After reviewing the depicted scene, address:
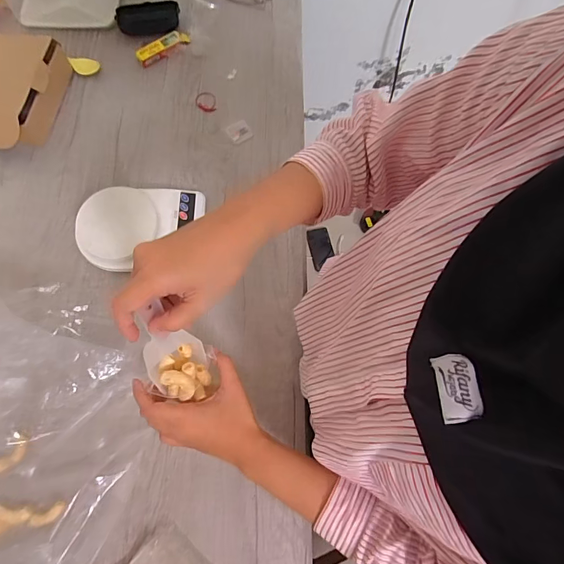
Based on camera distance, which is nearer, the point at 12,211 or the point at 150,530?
the point at 150,530

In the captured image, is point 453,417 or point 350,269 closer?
point 453,417

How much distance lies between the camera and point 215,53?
68.0 centimetres

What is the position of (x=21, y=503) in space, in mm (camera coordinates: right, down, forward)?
(-317, 269, 430)

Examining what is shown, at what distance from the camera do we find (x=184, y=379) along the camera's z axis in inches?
13.78

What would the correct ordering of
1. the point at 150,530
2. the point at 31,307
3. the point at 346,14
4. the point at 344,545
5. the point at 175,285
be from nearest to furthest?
the point at 175,285
the point at 344,545
the point at 150,530
the point at 31,307
the point at 346,14

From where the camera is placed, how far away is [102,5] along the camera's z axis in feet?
2.242

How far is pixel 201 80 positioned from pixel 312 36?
1.328ft

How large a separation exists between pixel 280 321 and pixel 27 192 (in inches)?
17.73

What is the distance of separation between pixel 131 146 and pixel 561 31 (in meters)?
0.573

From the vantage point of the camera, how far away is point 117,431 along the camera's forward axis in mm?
464

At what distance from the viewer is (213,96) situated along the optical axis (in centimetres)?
64.7

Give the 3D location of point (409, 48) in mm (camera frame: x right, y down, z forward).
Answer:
(301, -560, 963)

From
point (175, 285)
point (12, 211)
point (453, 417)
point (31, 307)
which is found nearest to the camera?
point (453, 417)

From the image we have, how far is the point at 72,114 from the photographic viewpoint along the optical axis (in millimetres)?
627

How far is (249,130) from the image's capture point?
638 millimetres

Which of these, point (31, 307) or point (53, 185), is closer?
point (31, 307)

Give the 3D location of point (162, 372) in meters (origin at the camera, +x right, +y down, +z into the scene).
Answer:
(-0.117, 0.088, 0.359)

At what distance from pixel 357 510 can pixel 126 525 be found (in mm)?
289

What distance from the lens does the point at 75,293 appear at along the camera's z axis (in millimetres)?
518

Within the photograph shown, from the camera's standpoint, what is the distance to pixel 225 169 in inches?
24.00

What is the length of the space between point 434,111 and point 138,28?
627mm
